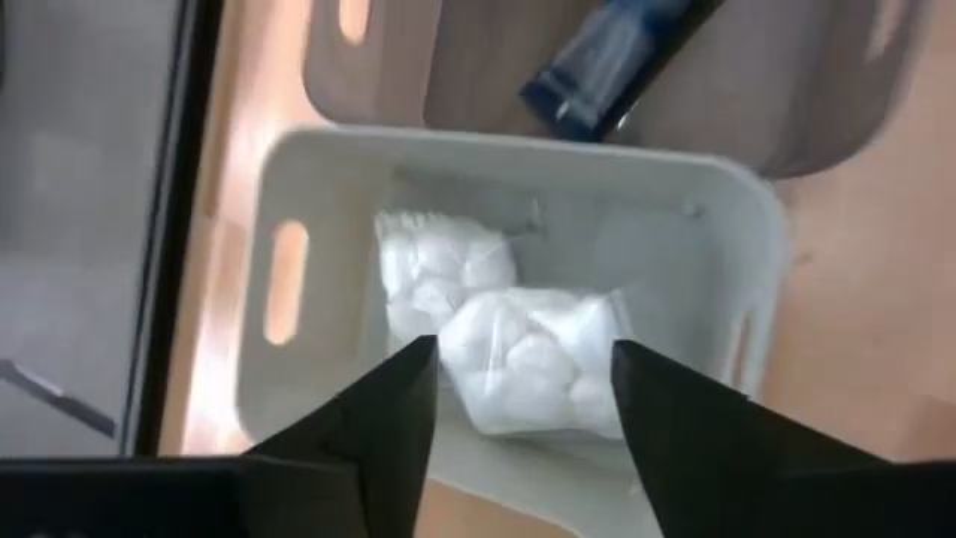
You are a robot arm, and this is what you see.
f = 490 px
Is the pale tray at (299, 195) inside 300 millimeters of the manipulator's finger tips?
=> yep
